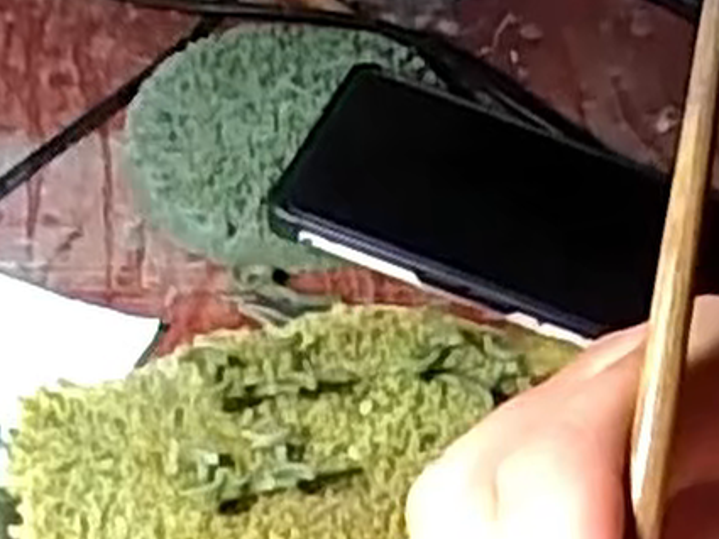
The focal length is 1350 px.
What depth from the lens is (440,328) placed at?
0.361 metres

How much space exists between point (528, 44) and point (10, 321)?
0.709 feet

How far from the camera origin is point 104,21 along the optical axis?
1.718 feet

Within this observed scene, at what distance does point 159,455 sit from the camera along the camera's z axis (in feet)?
1.055

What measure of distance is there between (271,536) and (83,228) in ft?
0.560

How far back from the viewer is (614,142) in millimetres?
467

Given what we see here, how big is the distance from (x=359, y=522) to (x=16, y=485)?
0.083 m

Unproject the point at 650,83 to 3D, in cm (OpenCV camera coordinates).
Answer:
(10.8, -6.9, 49.6)

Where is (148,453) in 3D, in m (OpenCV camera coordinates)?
(-0.049, 0.044, 0.324)

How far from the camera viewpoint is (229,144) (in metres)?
0.434

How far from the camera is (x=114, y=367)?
401mm

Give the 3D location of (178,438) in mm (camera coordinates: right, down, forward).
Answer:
(-42, 40, 324)

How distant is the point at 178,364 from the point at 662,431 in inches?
6.57

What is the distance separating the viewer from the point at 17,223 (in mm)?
444

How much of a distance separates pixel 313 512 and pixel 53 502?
0.199 feet

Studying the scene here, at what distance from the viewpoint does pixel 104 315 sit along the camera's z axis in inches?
16.05

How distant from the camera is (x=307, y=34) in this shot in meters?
0.478
